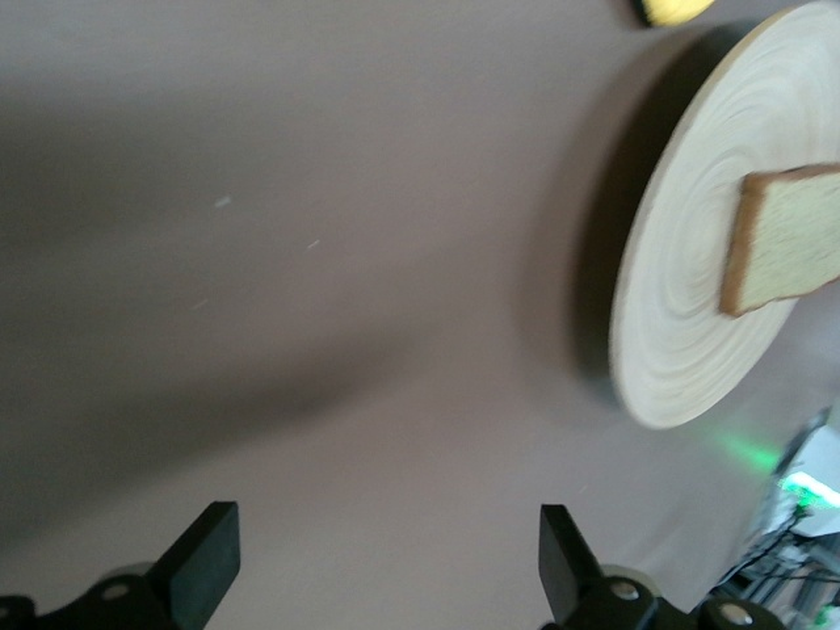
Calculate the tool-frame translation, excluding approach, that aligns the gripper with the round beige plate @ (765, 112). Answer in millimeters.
Go 234 millimeters right and 184 millimeters up.

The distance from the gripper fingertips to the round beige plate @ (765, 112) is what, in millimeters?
349 millimeters from the fingertips.

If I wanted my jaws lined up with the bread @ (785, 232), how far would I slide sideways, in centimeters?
Maybe 29.1 centimeters right.

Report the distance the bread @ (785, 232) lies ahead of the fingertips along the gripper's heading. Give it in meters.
Estimated 0.239 meters.

